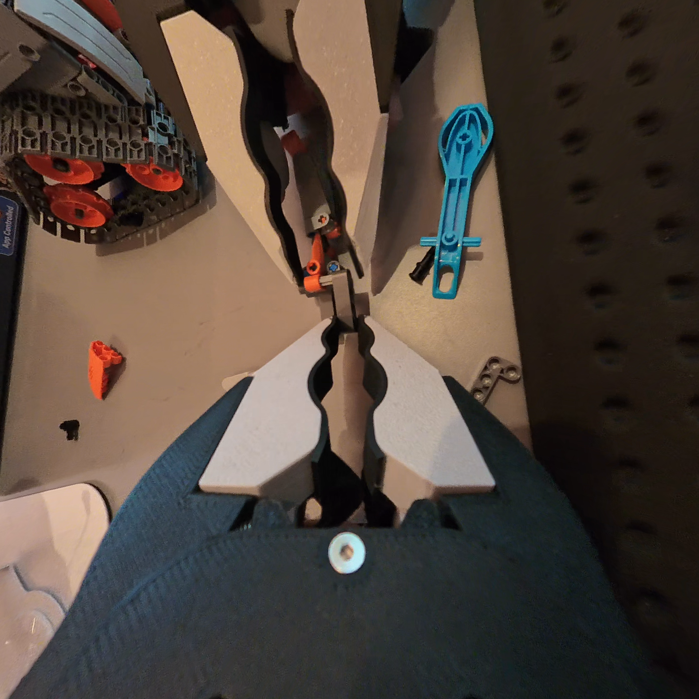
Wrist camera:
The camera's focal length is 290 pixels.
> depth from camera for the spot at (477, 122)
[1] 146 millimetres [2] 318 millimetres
1
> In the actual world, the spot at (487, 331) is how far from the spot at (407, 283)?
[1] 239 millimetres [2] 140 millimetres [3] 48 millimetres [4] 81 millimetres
3
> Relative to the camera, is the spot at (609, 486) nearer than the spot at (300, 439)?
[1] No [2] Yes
1
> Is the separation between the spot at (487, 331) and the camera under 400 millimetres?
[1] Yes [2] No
1
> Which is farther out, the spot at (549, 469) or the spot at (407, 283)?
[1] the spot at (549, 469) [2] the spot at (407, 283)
2
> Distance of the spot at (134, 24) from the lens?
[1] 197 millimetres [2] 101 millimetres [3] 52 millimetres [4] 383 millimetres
2
